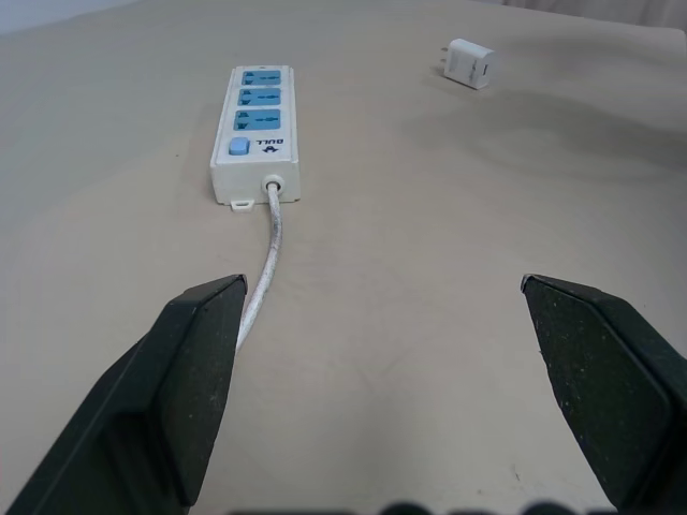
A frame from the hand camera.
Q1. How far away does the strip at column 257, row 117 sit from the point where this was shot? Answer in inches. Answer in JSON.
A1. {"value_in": 11.4}

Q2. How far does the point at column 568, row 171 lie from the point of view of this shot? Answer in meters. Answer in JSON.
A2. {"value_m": 0.316}

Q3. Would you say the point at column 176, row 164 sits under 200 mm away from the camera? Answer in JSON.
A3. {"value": false}

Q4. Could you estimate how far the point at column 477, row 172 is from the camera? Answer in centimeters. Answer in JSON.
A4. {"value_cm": 31.4}

